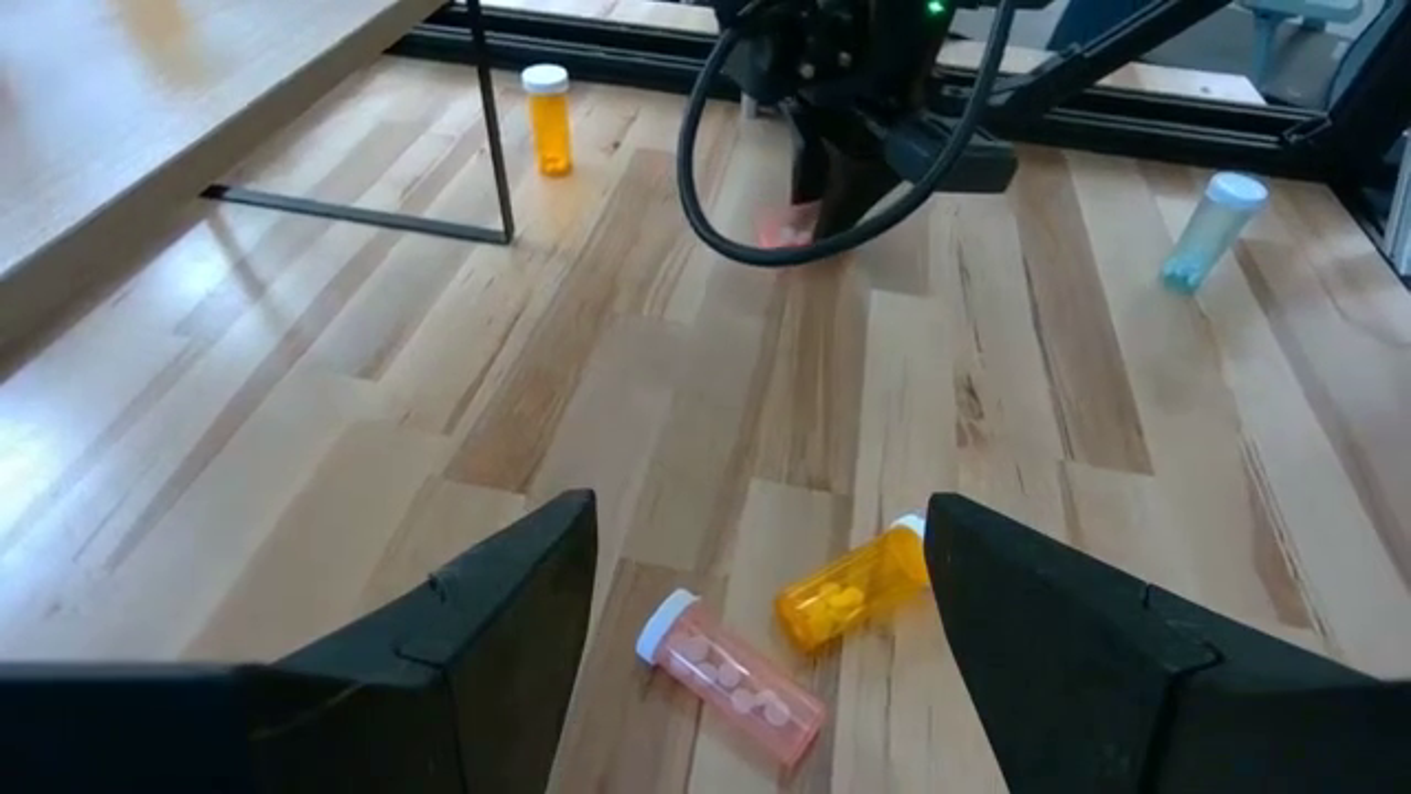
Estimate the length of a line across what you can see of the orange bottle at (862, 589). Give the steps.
Real size ≈ 2.4 cm
Endpoints: (842, 555), (877, 614)
Size in the image = √((877 − 842)² + (614 − 555)²) = 69 px
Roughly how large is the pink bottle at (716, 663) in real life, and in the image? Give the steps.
Real size ≈ 6.4 cm
Endpoints: (652, 615), (815, 737)
Size in the image = √((815 − 652)² + (737 − 615)²) = 204 px
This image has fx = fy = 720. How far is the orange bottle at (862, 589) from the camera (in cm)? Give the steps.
Depth = focal length × real size / size in the image = 720 × 2.4 / 69 = 25.0 cm
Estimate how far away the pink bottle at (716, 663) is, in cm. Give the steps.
Depth = focal length × real size / size in the image = 720 × 6.4 / 204 = 22.6 cm
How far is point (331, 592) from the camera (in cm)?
26.3
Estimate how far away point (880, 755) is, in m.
0.234
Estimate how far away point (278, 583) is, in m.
0.264
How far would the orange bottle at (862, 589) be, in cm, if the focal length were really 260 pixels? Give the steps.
Depth = focal length × real size / size in the image = 260 × 2.4 / 69 = 9.0 cm
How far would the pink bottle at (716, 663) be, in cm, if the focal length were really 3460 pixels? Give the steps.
Depth = focal length × real size / size in the image = 3460 × 6.4 / 204 = 108.5 cm
